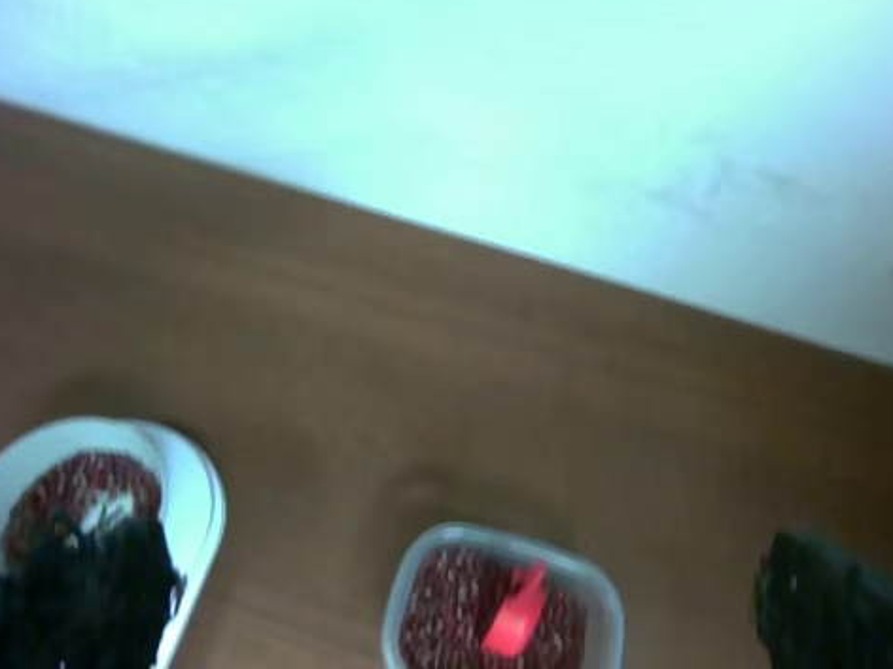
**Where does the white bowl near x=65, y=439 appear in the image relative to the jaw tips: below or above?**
The white bowl near x=65, y=439 appears above the jaw tips in the image.

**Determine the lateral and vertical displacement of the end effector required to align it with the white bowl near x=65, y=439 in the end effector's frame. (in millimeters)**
Aligning the claw with the white bowl near x=65, y=439 in the end effector's frame takes 292 mm left and 181 mm down.

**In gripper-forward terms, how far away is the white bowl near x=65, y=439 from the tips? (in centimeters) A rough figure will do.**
Around 29 cm forward.

